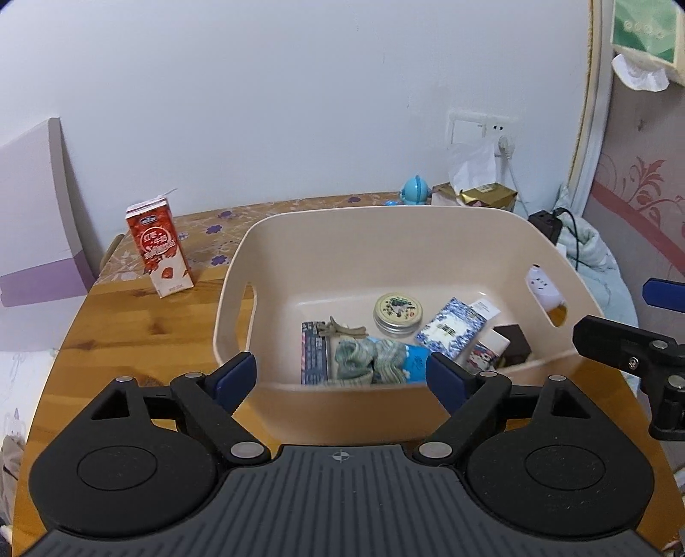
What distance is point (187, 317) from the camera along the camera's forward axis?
0.371 m

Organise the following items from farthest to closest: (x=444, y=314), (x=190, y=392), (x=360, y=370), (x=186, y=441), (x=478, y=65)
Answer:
(x=478, y=65) → (x=444, y=314) → (x=360, y=370) → (x=190, y=392) → (x=186, y=441)

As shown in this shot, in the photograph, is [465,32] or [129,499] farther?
[465,32]

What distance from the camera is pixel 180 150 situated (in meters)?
0.511

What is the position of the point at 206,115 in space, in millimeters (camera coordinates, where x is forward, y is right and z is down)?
(482, -244, -296)

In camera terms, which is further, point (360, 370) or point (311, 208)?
point (311, 208)

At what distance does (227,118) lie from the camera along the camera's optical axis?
0.494 m

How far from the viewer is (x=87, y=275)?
0.531 metres

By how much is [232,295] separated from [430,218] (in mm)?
218

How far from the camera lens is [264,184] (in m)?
0.589

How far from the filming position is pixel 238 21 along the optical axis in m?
0.381

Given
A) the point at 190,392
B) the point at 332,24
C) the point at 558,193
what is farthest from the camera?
the point at 558,193

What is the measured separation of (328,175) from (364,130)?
0.113 metres

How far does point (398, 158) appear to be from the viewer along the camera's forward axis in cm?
59.5

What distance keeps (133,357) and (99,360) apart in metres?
0.056

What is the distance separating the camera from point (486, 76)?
1.624 ft

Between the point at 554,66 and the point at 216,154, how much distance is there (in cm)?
75.6

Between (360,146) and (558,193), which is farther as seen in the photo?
(558,193)

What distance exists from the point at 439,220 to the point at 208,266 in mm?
334

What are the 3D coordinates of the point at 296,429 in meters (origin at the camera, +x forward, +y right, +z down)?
(0.207, -0.033, 0.106)

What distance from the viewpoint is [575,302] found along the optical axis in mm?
230

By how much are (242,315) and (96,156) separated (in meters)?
0.488

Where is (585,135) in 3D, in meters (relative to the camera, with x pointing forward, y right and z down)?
(0.567, 0.616, -0.368)
